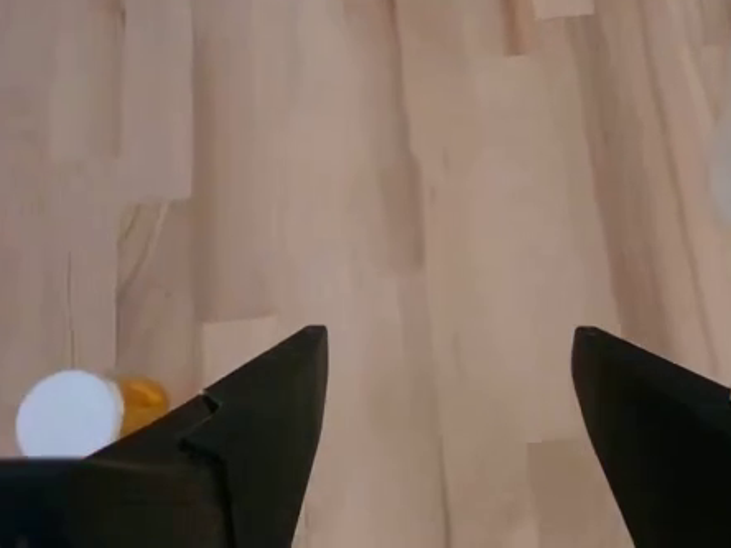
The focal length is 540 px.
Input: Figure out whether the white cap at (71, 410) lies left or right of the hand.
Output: left
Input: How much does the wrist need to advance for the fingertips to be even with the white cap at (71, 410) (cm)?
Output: around 10.1 centimeters
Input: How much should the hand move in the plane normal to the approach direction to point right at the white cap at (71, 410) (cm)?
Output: left by 16.0 centimeters, down by 9.2 centimeters
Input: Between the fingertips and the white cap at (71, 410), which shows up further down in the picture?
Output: the white cap at (71, 410)
